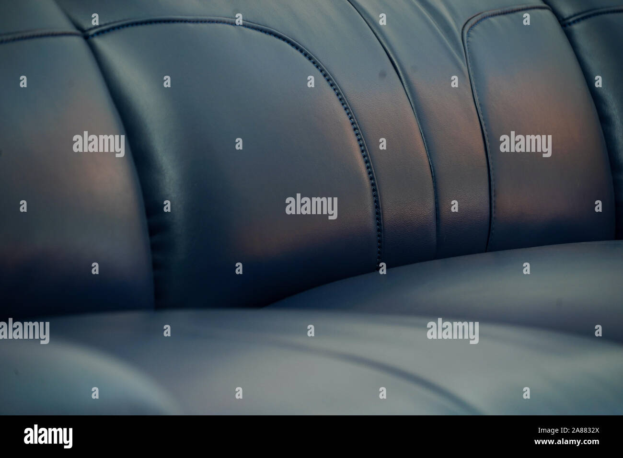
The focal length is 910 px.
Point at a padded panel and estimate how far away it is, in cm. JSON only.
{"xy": [234, 176], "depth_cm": 138.2}
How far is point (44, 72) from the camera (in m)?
1.292
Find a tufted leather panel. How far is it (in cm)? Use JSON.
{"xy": [537, 111], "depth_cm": 176.7}
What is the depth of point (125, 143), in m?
1.344
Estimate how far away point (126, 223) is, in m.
1.304
